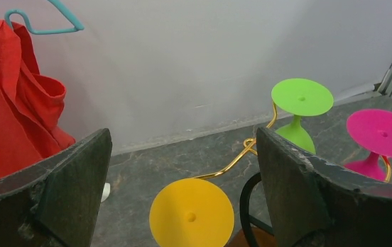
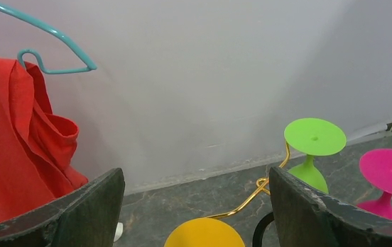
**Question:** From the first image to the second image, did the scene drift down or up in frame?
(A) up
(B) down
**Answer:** B

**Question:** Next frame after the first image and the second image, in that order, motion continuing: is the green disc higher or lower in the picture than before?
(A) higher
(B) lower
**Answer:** B

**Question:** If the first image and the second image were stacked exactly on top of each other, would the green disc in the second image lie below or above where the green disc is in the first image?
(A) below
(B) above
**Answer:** A

